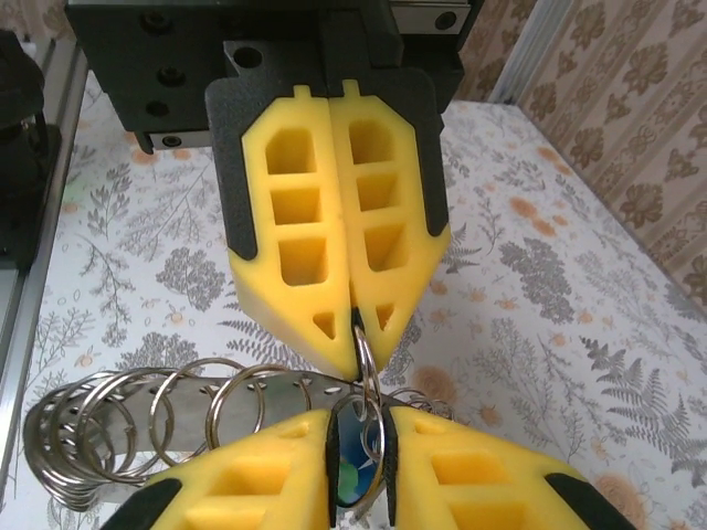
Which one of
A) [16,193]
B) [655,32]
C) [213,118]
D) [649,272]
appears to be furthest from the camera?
[655,32]

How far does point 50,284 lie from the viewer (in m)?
0.36

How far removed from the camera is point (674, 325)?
0.51 meters

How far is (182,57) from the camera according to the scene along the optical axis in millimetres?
102

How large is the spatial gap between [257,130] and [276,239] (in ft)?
0.08

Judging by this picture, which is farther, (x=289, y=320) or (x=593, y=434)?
(x=593, y=434)

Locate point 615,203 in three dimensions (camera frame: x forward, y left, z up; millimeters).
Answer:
(678, -411, 97)

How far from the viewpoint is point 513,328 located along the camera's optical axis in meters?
0.45

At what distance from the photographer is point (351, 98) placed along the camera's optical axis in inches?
3.79

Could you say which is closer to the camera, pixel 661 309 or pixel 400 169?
pixel 400 169

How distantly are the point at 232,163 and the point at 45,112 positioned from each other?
21.48 inches

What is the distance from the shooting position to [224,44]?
96mm

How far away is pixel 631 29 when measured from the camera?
638 millimetres

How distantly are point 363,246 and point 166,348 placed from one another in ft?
0.99

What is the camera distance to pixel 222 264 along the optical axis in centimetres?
41.2

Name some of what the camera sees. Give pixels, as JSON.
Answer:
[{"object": "blue-green key", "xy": [356, 473]}]

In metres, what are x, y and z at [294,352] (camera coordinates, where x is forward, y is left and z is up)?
(0.368, 0.053, -0.075)

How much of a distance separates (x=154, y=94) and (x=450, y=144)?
1.960 feet
